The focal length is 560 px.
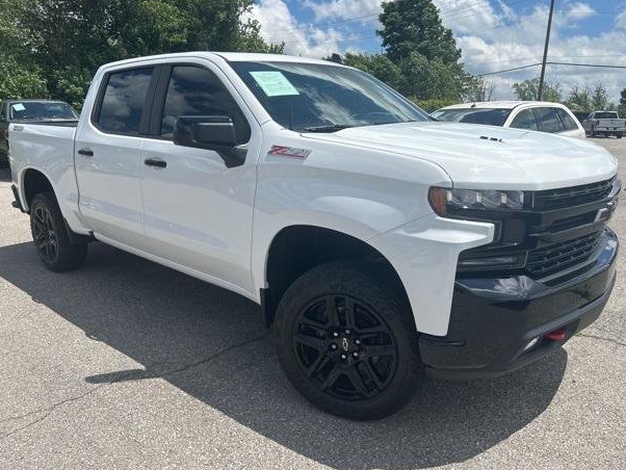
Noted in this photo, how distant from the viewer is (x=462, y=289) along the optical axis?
2376 millimetres

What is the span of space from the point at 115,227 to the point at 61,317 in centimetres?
84

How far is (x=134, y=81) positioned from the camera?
4.23m

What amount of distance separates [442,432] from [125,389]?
1.82 metres

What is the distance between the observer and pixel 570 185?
101 inches

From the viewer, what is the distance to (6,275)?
547 centimetres

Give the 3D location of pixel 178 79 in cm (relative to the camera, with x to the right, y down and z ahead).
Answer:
(-92, -106, 381)

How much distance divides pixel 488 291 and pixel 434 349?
0.36 meters

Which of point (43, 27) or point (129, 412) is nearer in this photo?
point (129, 412)

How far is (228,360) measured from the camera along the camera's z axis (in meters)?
3.67

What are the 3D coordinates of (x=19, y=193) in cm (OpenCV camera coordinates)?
(-297, -42, 565)

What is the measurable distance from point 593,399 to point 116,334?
10.3 feet

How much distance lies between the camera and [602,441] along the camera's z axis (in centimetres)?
275

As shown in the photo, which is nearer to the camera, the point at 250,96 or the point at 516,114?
the point at 250,96

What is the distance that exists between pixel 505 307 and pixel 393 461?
92cm

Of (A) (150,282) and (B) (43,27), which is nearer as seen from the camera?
(A) (150,282)

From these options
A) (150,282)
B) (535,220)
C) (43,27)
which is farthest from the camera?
(43,27)

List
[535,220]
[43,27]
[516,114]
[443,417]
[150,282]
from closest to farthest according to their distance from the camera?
[535,220], [443,417], [150,282], [516,114], [43,27]

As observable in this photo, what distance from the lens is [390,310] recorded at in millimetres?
2628

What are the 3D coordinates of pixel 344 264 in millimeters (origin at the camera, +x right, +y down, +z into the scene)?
(161, 151, 2840)

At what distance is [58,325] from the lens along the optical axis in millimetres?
4212

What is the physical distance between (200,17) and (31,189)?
17192 mm

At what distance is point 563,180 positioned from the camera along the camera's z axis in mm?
2525
